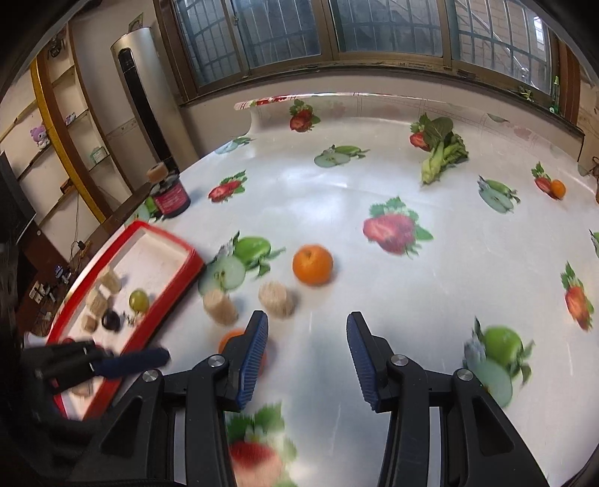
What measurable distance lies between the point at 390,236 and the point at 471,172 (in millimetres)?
220

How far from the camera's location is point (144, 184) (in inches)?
52.88

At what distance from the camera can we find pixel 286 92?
111.8cm

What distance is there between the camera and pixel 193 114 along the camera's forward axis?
61.34 inches

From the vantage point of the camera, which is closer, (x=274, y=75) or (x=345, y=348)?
(x=345, y=348)

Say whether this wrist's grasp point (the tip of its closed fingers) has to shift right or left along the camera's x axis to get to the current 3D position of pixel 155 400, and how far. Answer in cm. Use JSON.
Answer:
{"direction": "left", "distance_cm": 5.0}

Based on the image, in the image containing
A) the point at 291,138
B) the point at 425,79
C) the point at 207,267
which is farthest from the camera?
the point at 425,79

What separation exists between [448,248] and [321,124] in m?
0.382

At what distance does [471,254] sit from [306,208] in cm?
19.9

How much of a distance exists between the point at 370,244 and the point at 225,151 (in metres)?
0.408

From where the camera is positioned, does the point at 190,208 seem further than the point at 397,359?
Yes

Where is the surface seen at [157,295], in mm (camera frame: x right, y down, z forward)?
(-174, 44, 229)

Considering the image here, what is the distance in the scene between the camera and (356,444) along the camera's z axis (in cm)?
11.5

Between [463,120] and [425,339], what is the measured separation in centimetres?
39.5

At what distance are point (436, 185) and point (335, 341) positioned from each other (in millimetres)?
248

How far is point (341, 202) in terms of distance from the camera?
0.276 m

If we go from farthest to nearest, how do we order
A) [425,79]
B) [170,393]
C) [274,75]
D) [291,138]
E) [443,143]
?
[274,75], [425,79], [291,138], [443,143], [170,393]

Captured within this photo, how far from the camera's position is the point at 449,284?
0.177m

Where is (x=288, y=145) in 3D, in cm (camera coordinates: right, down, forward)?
(-3.5, -22.9, 43.0)

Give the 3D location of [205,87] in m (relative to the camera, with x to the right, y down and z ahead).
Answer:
(-0.848, -1.447, 1.416)

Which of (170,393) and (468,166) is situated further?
(468,166)

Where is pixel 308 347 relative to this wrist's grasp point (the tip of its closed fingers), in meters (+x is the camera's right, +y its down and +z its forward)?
(0.001, 0.033, 0.039)

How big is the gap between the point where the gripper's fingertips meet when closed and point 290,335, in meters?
0.056

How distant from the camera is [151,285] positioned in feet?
0.789

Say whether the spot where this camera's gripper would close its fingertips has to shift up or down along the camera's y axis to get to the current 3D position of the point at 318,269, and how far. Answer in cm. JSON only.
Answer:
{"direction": "up", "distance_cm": 2.7}

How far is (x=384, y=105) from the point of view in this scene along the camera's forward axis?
35.6cm

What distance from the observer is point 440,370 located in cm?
13.5
